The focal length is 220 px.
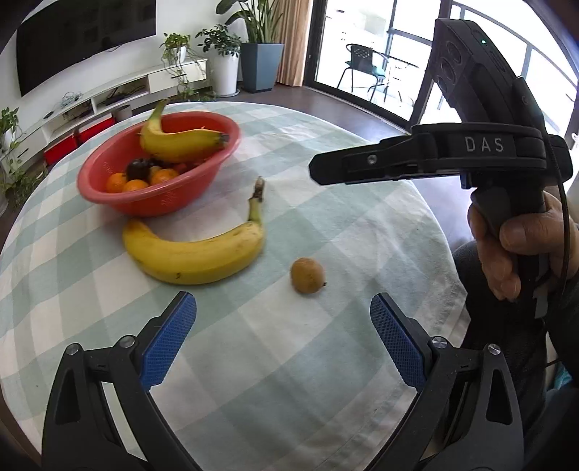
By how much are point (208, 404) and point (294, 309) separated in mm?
96

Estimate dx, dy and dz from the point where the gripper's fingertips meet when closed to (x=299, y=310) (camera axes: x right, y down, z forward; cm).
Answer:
(1.4, 2.5, 3.3)

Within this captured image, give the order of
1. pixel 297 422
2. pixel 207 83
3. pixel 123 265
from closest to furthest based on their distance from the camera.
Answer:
pixel 297 422 < pixel 123 265 < pixel 207 83

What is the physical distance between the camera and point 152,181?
0.673 feet

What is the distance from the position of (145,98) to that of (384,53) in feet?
9.876

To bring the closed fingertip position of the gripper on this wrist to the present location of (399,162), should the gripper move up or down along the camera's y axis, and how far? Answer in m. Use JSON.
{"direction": "up", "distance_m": 0.068}

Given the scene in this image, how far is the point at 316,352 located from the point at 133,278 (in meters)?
0.164

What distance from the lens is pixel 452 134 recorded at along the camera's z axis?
67mm

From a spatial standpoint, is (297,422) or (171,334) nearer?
(171,334)

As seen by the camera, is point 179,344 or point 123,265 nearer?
point 179,344

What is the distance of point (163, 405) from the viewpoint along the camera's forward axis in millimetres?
103

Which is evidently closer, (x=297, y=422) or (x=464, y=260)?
(x=297, y=422)

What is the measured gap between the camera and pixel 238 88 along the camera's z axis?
6.661 feet

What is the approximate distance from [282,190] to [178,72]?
186.1 centimetres

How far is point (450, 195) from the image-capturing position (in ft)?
4.074

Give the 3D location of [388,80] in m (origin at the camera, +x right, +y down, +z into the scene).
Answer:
(1.296, -1.852, 2.043)

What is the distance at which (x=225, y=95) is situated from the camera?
181.6 cm

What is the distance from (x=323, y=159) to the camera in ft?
0.422

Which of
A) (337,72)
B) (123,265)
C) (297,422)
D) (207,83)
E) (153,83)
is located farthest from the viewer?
(337,72)

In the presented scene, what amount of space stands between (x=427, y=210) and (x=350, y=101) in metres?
2.370

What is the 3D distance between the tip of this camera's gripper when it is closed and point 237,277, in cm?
6.0

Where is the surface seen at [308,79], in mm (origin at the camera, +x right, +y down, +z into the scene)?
(325, -1862, 2274)

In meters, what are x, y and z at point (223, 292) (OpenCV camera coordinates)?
(-0.046, 0.047, 0.168)

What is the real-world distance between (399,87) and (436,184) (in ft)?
5.585

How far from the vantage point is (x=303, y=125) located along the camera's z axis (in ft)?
1.254

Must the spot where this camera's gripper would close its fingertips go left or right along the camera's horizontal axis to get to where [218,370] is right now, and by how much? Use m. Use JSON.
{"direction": "left", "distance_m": 0.043}

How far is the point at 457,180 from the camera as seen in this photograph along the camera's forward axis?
141.3 centimetres
